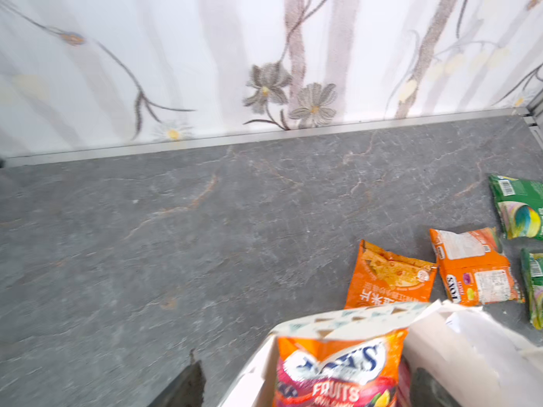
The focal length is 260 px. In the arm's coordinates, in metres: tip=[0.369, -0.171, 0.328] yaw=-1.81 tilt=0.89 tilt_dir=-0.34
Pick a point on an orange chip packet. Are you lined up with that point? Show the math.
Orange chip packet: pixel (392, 277)
Where the gripper would land if it went straight down: (276, 360)
Error right in the image ≈ 0.181 m
Error up in the image ≈ 0.113 m
Image right, in the arm's axes = (cos(yaw), sin(yaw)) = (cos(-1.81), sin(-1.81)) = (-0.237, -0.972)
Image up, in the arm's axes = (-sin(yaw), cos(yaw)) = (0.972, -0.237)
Move = error right × image right + error up × image up = 0.181 × (-0.237, -0.972) + 0.113 × (0.972, -0.237) = (0.067, -0.203) m
Target = tip + move = (0.369, -0.171) + (0.067, -0.203) = (0.436, -0.374) m
Length of the move = √(0.067² + (-0.203)²) = 0.214 m
Lined up (within 0.02 m)? 0.214 ≥ 0.02, so no
